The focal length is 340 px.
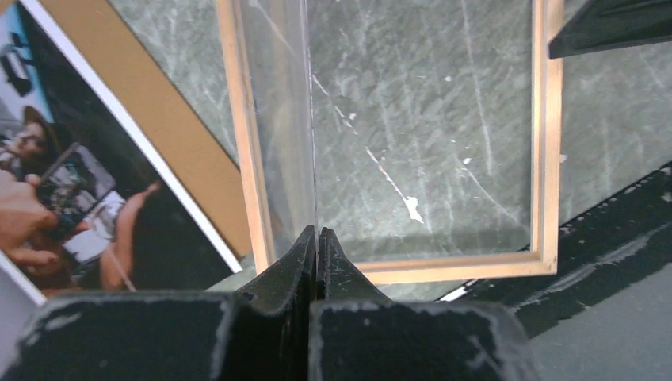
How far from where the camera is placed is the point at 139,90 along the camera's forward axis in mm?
398

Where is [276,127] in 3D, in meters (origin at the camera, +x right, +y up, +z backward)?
(-0.069, 0.076, -0.400)

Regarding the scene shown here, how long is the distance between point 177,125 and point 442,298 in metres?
0.40

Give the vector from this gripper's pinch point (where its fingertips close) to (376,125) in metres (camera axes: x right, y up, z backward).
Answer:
(0.054, 0.095, -0.244)

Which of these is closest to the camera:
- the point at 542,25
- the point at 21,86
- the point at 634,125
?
the point at 542,25

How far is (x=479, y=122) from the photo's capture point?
1.260ft

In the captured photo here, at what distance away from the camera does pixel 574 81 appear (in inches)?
14.37

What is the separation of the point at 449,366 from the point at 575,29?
0.959 ft

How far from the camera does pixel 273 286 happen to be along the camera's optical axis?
3.26 inches

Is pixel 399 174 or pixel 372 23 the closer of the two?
pixel 372 23

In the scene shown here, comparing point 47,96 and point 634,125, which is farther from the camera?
point 47,96

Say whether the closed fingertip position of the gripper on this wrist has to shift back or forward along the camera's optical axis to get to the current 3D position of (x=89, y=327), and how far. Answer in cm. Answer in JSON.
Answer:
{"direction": "back", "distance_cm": 11.7}

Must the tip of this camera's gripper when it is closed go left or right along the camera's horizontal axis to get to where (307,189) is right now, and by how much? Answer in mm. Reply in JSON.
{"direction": "left", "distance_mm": 29}

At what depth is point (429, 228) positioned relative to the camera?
1.387 feet

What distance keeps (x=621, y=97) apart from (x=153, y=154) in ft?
1.77

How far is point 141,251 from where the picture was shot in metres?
0.46

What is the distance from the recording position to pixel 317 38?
372mm

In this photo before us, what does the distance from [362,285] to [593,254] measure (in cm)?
45.6

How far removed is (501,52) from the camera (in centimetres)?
36.3

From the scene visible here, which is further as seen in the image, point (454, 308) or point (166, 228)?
point (166, 228)

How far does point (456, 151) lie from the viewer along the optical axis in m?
0.39

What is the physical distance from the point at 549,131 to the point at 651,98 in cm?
12.2

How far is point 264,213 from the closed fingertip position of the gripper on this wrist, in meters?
0.28

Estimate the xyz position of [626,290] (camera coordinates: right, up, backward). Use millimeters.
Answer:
(364, -121, -422)

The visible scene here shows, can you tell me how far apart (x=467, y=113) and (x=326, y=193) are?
0.19 metres

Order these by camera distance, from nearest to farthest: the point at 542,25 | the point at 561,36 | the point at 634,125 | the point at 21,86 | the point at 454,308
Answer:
1. the point at 454,308
2. the point at 561,36
3. the point at 542,25
4. the point at 634,125
5. the point at 21,86

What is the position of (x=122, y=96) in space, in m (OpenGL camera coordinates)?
(-0.251, 0.114, -0.401)
